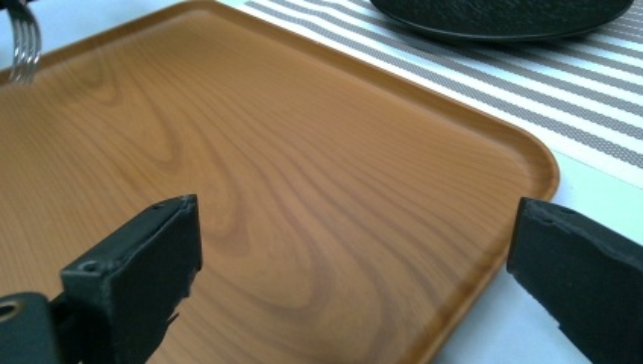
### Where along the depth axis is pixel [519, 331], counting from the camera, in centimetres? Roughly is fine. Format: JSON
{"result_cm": 13}

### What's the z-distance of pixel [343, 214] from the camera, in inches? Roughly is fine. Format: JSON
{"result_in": 6}

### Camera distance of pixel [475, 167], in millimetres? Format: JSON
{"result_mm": 176}

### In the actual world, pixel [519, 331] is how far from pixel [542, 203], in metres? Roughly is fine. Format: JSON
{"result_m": 0.07}

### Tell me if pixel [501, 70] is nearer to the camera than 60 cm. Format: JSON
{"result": true}

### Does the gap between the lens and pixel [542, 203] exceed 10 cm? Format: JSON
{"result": false}

